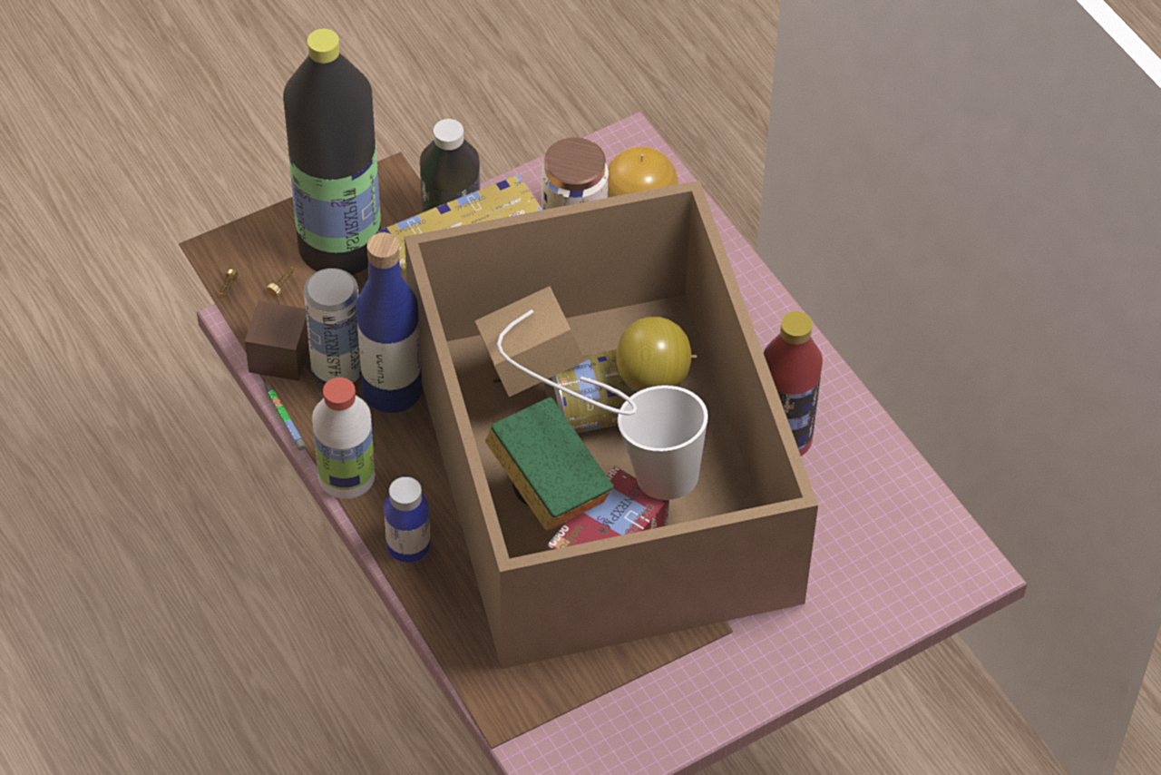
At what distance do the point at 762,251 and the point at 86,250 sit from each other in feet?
2.993

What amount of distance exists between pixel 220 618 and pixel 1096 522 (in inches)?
42.19

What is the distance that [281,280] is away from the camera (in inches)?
121.88

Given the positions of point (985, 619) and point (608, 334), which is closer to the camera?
point (608, 334)

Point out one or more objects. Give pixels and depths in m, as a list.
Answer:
- cup (665, 439): 2.881 m
- block (278, 341): 2.996 m

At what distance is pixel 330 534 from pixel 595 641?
2.856ft

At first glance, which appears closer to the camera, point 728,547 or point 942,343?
point 728,547

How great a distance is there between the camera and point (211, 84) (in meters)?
4.076

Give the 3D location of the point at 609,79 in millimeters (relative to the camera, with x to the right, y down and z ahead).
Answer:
(40, -420, 4091)

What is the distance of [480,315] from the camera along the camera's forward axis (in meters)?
3.039

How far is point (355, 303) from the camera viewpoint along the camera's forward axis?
293.6cm

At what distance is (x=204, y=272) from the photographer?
3113mm

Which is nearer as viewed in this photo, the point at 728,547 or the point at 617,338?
the point at 728,547

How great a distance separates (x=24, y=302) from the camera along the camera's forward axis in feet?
12.636

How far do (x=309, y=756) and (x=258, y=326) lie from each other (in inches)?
26.34

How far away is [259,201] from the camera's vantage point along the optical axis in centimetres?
395.5

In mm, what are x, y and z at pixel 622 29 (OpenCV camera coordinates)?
(58, -495, 4146)

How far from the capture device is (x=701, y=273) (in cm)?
299.8
